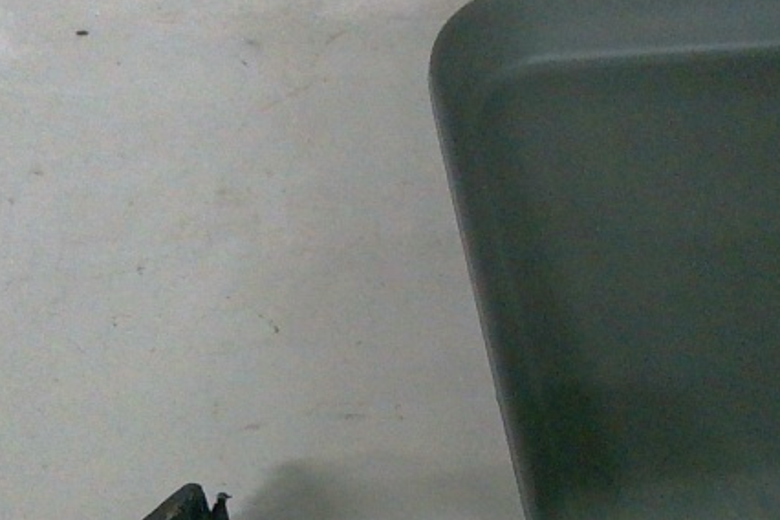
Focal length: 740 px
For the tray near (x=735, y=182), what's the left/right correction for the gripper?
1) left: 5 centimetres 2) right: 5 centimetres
2) right: 5 centimetres
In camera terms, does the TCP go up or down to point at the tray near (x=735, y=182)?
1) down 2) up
2) up
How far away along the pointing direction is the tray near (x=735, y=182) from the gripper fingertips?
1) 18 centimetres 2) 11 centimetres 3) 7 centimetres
3) 7 centimetres
